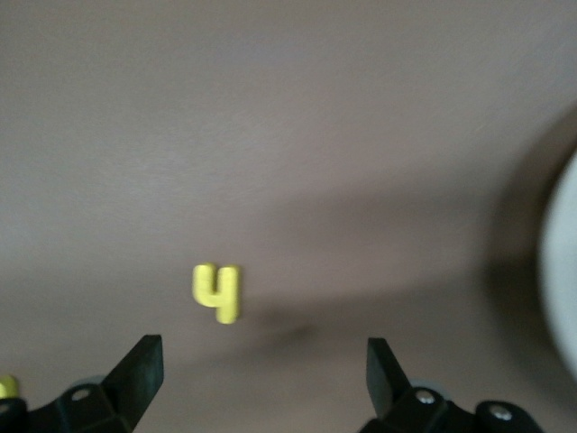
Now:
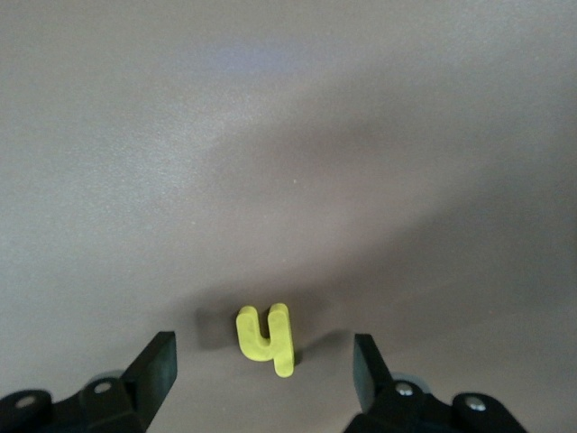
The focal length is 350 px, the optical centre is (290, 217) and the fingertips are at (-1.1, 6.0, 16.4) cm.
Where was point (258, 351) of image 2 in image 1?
[207, 297]
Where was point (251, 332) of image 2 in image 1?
[204, 280]
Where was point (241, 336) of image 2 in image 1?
[195, 282]
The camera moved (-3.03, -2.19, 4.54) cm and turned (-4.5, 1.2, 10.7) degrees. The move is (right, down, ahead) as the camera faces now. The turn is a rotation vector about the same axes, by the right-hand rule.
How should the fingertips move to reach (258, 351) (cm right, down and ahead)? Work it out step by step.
In image 1: (207, 297)
Lens distortion: small
With the camera's turn undone = (207, 297) rotated by (4.5, -1.2, -10.7) degrees = (214, 283)
Shift in y = 283 - 351 = -68 px
Pixels from centre = 283 - 217 = 66 px
Depth = (focal length * move down - pixels from centre * move ahead) / shift = (350 * (-2.19) - 66 * 4.54) / (-68) = (-766.5 - 299.64) / (-68) = -1066.14 / (-68) = 15.7 cm
Right of the camera = (x - centre x) * depth / focal length = (258 - 290) * 15.7 / 350 = -1.4 cm
Down from the camera = (y - centre y) * depth / focal length = (351 - 217) * 15.7 / 350 = 6.0 cm
Offset = (right, down, depth) - fingertips = (-1.4, 6.0, 15.7) - (-1.1, 6.0, 16.4) = (-0.3, 0.0, -0.7) cm
Between the fingers? yes
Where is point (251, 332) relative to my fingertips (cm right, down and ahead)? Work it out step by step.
In image 1: (204, 280)
Lens distortion: small
With the camera's turn undone = (204, 280) rotated by (4.5, -1.2, -10.7) degrees = (208, 268)
Shift in y = 268 - 332 = -64 px
Pixels from centre = 268 - 217 = 51 px
Depth = (focal length * move down - pixels from centre * move ahead) / shift = (350 * (-2.19) - 51 * 4.54) / (-64) = (-766.5 - 231.54) / (-64) = -998.04 / (-64) = 15.6 cm
Right of the camera = (x - centre x) * depth / focal length = (251 - 290) * 15.6 / 350 = -1.7 cm
Down from the camera = (y - centre y) * depth / focal length = (332 - 217) * 15.6 / 350 = 5.1 cm
Offset = (right, down, depth) - fingertips = (-1.7, 5.1, 15.6) - (-1.1, 6.0, 16.4) = (-0.6, -0.9, -0.8) cm
Between the fingers? yes
